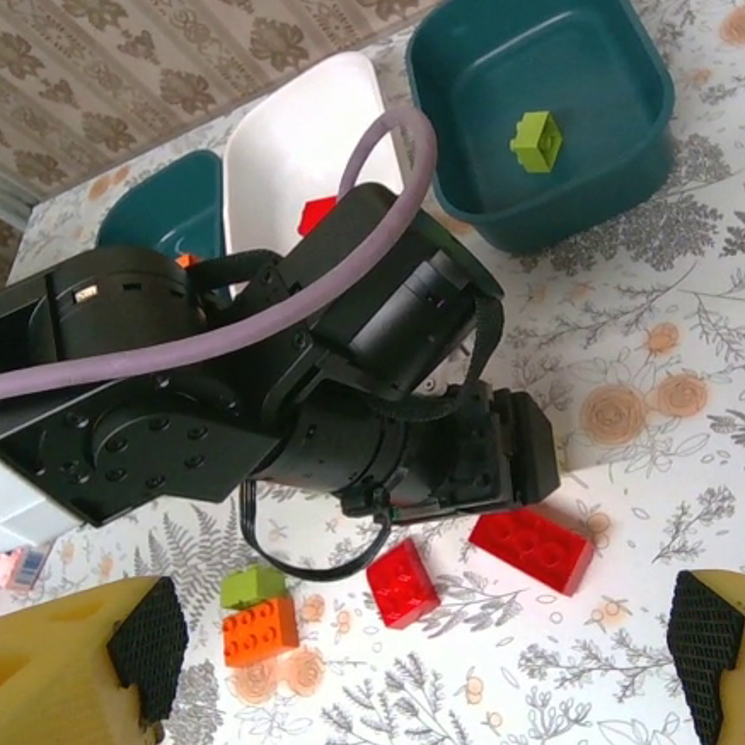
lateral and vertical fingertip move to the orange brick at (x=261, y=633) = left: 102 mm, down: 278 mm
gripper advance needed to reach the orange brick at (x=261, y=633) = 245 mm
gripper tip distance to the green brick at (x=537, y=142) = 431 mm
